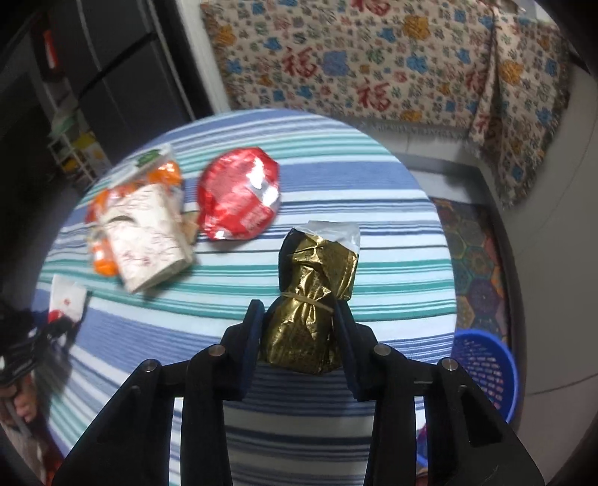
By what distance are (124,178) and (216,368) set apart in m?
0.33

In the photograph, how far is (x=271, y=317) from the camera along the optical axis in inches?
4.20

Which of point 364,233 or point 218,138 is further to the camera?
point 218,138

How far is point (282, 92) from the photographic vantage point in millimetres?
681

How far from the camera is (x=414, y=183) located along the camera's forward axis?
0.732 ft

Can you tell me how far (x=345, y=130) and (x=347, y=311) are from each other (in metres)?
0.29

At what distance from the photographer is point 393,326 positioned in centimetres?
14.5

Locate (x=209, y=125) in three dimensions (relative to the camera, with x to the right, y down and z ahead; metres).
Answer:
(-0.172, -0.243, 0.387)

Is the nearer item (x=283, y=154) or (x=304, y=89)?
(x=283, y=154)

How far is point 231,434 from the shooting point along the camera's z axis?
113 millimetres

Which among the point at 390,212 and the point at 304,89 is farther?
the point at 304,89

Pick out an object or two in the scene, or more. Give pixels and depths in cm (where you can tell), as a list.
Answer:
- red foil bag (239, 198): 19.2 cm
- floral paper bag (146, 232): 15.8 cm
- blue plastic basket (486, 366)
- gold foil packet (312, 303): 10.5 cm

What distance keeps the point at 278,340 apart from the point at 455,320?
13.5 centimetres

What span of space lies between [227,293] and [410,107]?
80.8 centimetres

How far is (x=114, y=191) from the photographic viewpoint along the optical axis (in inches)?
7.42

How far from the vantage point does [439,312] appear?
5.67 inches

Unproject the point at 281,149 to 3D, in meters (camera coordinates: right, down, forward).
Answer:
(-0.020, -0.130, 0.287)

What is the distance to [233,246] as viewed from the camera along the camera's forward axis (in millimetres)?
203
